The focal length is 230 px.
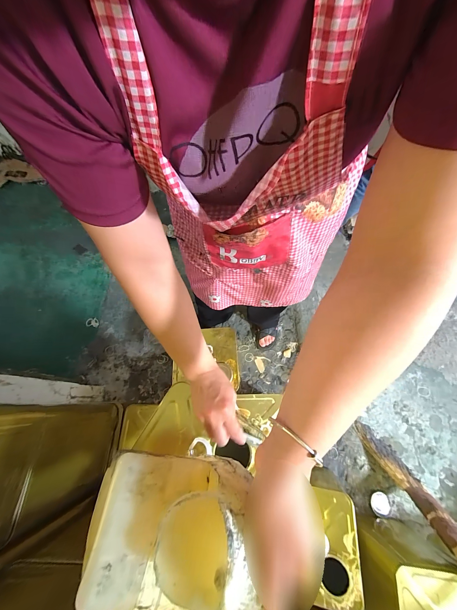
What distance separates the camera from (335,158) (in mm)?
224

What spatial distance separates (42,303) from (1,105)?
4.578ft

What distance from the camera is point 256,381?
108.6cm

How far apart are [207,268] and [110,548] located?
1.628 feet

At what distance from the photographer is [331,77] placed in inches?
6.07

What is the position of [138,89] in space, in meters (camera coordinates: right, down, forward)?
(-0.065, -0.157, 0.166)

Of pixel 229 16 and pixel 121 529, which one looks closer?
pixel 229 16

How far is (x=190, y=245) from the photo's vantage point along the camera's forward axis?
55.3cm

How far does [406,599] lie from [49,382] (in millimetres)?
1206

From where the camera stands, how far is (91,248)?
4.508 ft

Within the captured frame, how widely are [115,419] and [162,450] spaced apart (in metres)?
0.43

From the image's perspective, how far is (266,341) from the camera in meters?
1.12

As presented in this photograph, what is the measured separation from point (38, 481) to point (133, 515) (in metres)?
0.40

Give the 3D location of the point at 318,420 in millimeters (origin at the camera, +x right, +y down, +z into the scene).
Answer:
(80, 103, 202)

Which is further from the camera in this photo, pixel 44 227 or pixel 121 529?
pixel 44 227

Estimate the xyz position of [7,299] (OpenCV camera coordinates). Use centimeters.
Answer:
(-119.7, -3.0, 123.5)

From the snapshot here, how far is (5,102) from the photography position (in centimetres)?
16.4

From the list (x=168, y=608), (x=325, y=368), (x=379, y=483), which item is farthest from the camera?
(x=379, y=483)

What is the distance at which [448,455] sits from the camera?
0.94 m

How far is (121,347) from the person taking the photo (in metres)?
1.18

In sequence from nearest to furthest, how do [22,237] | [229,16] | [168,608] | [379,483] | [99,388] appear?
[229,16] < [168,608] < [379,483] < [99,388] < [22,237]

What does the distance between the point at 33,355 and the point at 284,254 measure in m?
1.27

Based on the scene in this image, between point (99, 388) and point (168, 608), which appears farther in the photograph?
point (99, 388)
